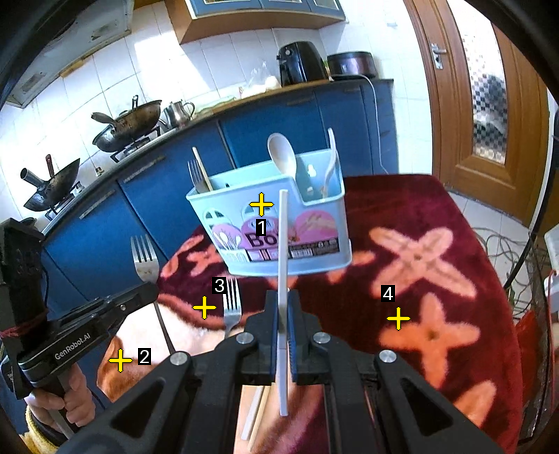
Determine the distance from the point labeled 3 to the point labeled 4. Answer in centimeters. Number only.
24.3
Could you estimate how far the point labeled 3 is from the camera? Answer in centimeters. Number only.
27.5
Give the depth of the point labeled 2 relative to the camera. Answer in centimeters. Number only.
22.2
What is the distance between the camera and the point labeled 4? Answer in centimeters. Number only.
18.7
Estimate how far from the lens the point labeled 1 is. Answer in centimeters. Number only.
22.9
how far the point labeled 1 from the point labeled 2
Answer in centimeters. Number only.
31.7
